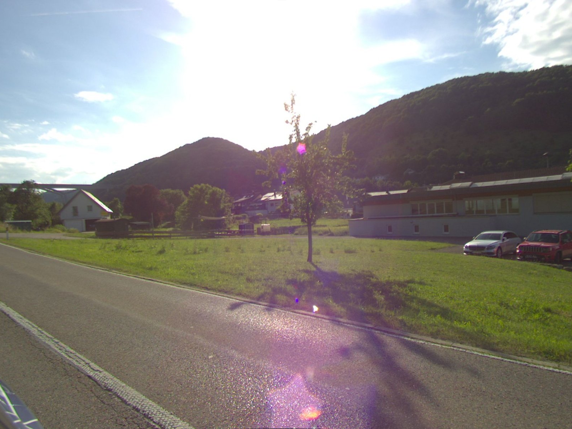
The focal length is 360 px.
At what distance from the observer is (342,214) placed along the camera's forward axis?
14.3 m

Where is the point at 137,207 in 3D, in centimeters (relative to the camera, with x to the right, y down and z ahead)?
(-3276, -160, 7836)

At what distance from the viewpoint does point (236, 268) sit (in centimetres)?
1228

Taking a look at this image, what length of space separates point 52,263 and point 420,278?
39.6ft

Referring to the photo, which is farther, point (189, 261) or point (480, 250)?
point (480, 250)

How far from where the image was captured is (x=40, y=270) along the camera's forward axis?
1043 cm

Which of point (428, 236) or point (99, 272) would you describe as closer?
point (99, 272)

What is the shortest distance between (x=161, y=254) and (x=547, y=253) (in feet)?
62.0

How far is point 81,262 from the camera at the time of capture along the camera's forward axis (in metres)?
12.6

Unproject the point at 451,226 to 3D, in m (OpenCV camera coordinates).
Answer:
(16.42, 1.17, 35.46)

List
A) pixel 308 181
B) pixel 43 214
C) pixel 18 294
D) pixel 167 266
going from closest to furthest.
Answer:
pixel 18 294, pixel 167 266, pixel 308 181, pixel 43 214

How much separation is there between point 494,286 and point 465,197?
29118 mm

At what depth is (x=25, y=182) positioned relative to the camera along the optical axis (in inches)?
2338

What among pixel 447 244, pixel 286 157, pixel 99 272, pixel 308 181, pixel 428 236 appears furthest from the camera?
pixel 428 236

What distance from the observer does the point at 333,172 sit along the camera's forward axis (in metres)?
14.2

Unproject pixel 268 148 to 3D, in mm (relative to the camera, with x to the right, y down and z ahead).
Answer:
(-695, -2601, 14433)

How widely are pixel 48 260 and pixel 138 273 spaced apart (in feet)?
18.9

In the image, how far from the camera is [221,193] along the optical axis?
227 ft

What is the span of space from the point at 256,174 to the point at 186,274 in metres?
5.36

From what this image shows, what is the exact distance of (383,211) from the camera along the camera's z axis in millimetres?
43723

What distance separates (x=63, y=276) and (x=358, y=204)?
40531mm

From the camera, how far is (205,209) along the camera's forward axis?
64.3m

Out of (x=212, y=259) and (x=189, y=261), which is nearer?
(x=189, y=261)
